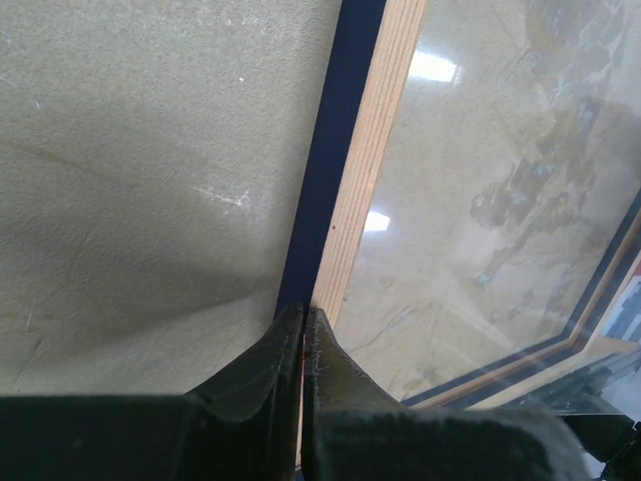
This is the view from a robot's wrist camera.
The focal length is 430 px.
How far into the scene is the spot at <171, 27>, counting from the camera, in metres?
The camera is 0.10 metres from the spot at <171, 27>.
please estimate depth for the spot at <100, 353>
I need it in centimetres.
About 13 centimetres from the camera.
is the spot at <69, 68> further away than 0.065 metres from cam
yes
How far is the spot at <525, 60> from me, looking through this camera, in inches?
Roughly 7 inches from the viewpoint.
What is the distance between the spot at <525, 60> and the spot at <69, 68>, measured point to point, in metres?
Estimated: 0.17 metres.
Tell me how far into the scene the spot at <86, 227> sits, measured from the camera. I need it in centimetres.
Roughly 11 centimetres.
